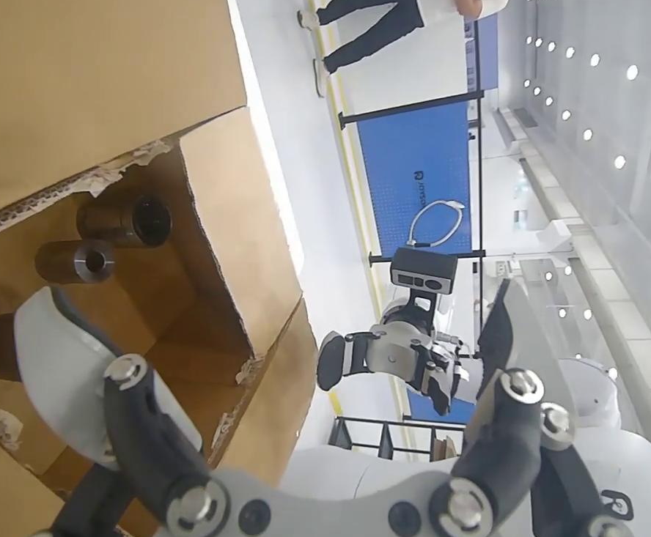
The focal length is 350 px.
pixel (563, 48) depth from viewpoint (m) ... 4.90
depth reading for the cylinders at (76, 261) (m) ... 0.28
